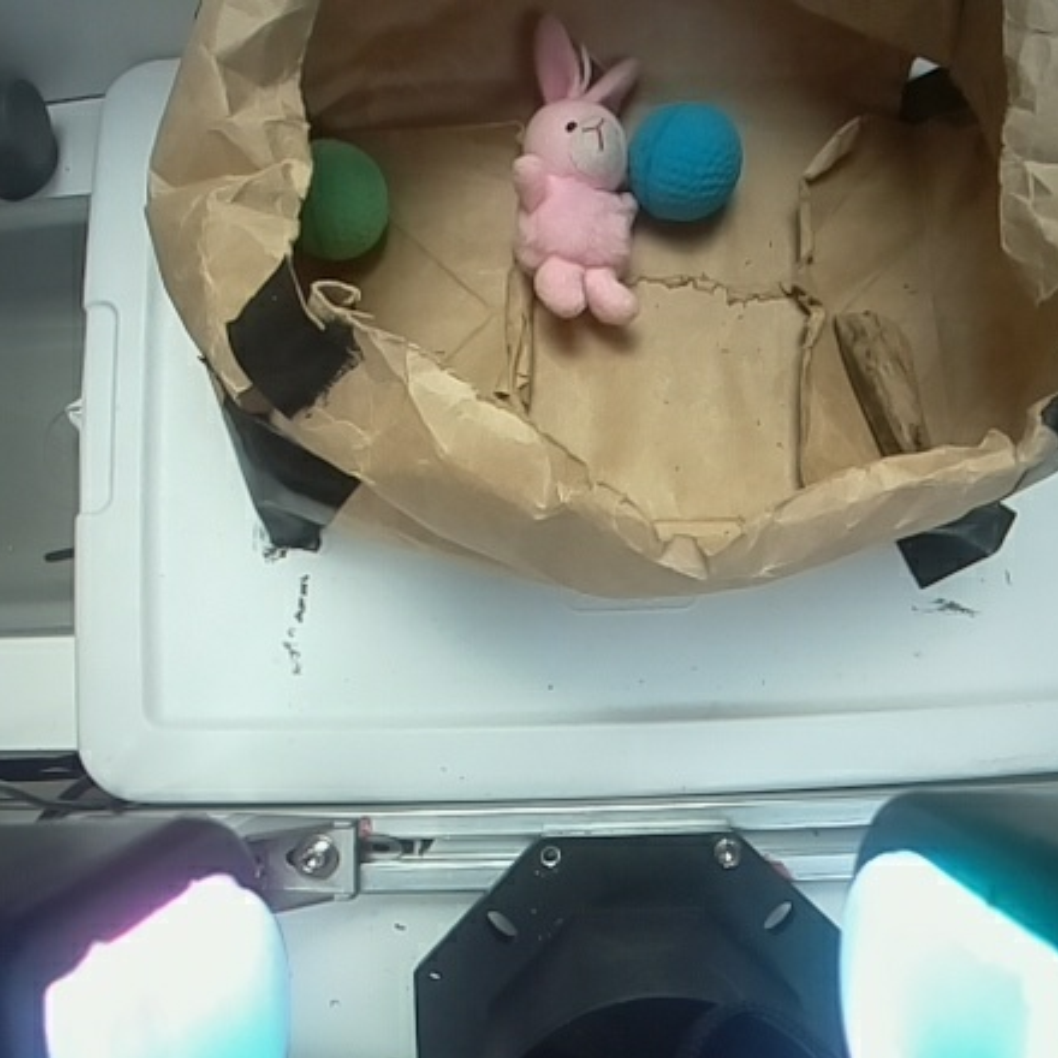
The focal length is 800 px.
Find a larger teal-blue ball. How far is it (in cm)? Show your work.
Position in the image: (686, 162)
Endpoints: (628, 163), (741, 163)
Size in pixels = 741 - 628 = 113 px
Physical size ≈ 4.0 cm
Depth = focal length * physical size / size in pixels = 800 * 4.0 / 113 = 28.3 cm
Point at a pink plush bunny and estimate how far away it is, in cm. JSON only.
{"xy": [578, 176], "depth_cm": 27.0}
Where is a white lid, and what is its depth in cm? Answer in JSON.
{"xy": [645, 698], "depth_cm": 28.9}
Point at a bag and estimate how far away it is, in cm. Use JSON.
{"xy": [597, 542], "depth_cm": 18.1}
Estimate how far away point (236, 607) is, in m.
0.296
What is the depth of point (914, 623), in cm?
28.9
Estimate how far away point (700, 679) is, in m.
0.289
